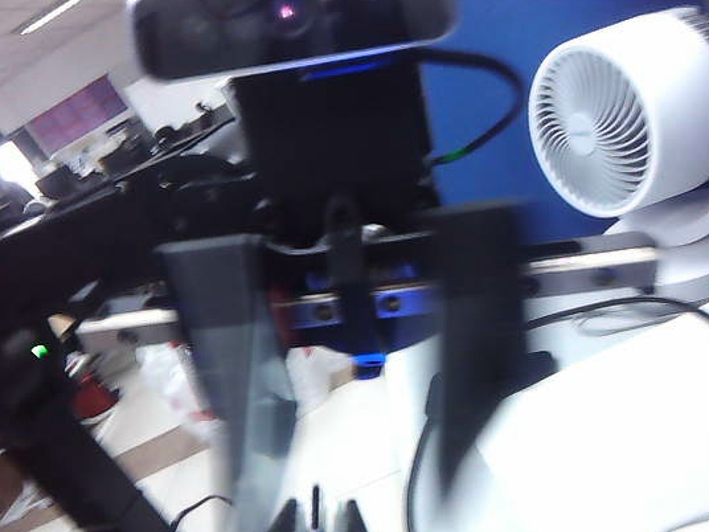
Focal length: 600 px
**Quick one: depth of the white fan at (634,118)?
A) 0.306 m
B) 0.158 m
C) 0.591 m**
C)

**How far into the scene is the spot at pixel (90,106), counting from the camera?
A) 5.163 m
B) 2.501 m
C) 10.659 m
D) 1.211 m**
A)

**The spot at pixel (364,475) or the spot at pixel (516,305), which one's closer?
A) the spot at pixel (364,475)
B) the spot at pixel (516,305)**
B)

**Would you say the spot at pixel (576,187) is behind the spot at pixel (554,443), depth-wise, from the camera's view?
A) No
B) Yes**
B)

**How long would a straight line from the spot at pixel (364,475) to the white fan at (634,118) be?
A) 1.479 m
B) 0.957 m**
A)

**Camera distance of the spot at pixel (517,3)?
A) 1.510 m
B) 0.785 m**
B)

